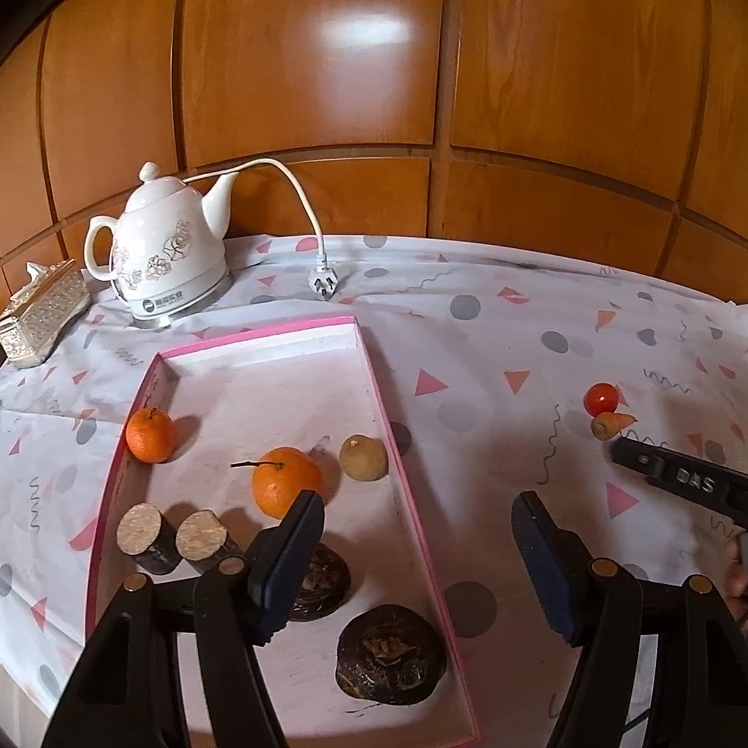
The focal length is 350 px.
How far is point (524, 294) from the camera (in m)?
0.397
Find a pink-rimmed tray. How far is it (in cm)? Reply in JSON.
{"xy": [299, 385], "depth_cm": 26.1}
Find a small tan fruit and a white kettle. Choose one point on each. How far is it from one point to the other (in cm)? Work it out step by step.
Small tan fruit: pixel (363, 455), depth ≈ 19.3 cm
White kettle: pixel (168, 263), depth ≈ 29.3 cm
Offset across the image ≈ 30.0 cm
Depth offset = 29.3 - 19.3 = 10.0 cm
Straight-line distance = √(offset across the image² + depth offset²) = √(30.0² + 10.0²) = 31.6 cm
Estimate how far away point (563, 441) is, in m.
0.245
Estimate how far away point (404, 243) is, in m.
0.425
